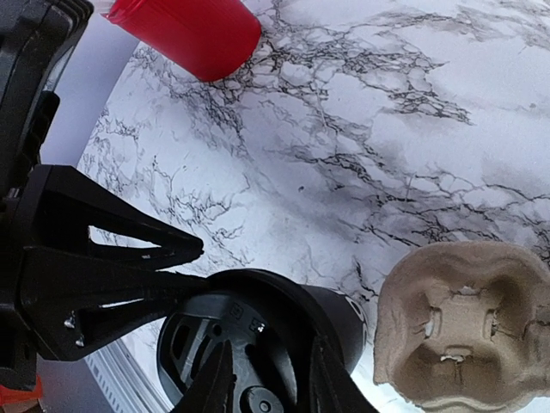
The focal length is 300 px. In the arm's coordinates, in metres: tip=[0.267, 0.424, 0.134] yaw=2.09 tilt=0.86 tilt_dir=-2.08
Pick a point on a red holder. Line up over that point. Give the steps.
Red holder: pixel (209, 36)
Spot straight below the gripper: (271, 354)
Error right in the picture ≈ -0.104 m
Error up in the picture ≈ 0.254 m
Picture right, in the arm's axes = (cos(yaw), sin(yaw)) = (cos(2.09), sin(2.09)) = (-0.496, 0.868)
Picture up, in the arm's axes = (-sin(yaw), cos(yaw)) = (-0.868, -0.496)
Move = error right * picture right + error up * picture up = -0.104 * (-0.496, 0.868) + 0.254 * (-0.868, -0.496) = (-0.169, -0.216) m
Goal = tip + move = (0.267, 0.424) + (-0.169, -0.216) = (0.098, 0.208) m
Length of the move = sqrt((-0.169)^2 + (-0.216)^2) = 0.274 m
Lined up to begin with (within 0.02 m)? 0.274 >= 0.02, so no
